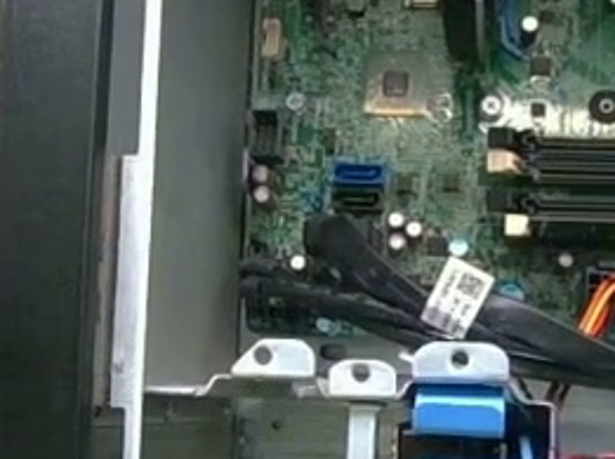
If you measured straight from pixel [422, 358] to pixel [114, 311] with a ruler, what would you get, in millimetres? Number only.

55

If you measured straight from pixel [385, 333] to pixel [554, 210] with a ruler, what would you get, in millimetres? Number only.

78

If you measured straight from pixel [352, 158] to pixel [81, 15] with a ruler, what would you get, in millimetres? Number only.

159

How far does pixel [81, 15] lie from the point of view of this shot, in millimetres? Number only.

173

How far back from the lens is pixel [352, 158], in millimetres? Number only.

322

Report the depth value at pixel [496, 48]. [millimetres] Number only.

319

